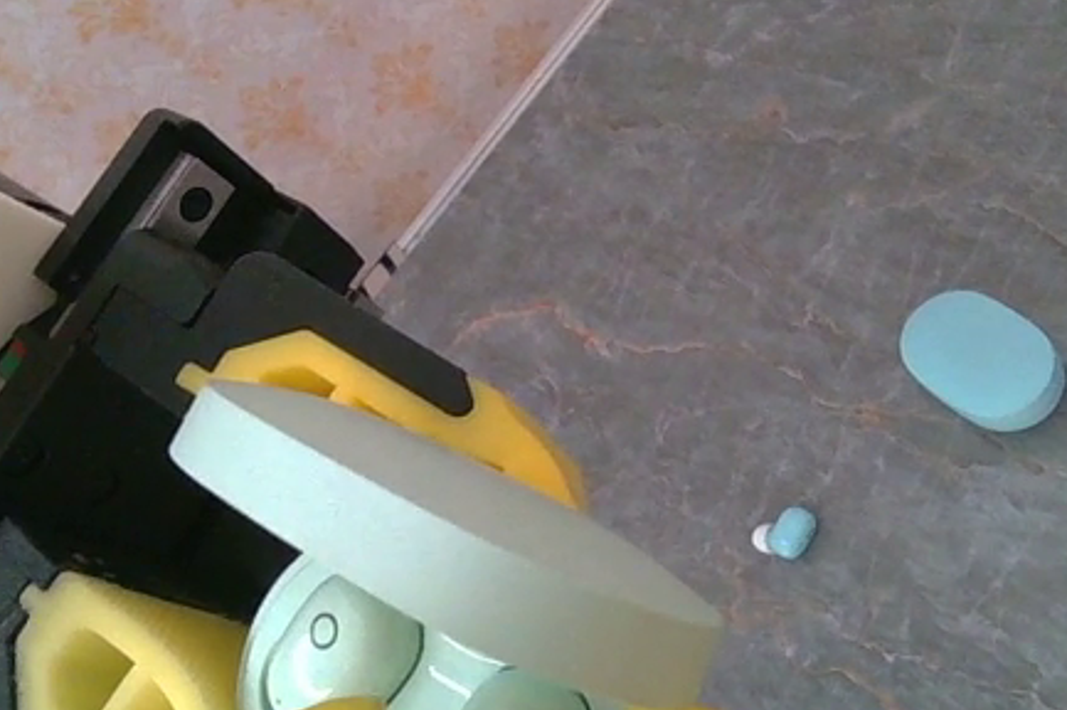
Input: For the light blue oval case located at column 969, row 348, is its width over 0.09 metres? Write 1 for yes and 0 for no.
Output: 0
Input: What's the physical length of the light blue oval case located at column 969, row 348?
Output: Roughly 0.060 metres
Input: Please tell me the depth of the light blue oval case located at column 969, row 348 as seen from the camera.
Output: Roughly 0.355 metres
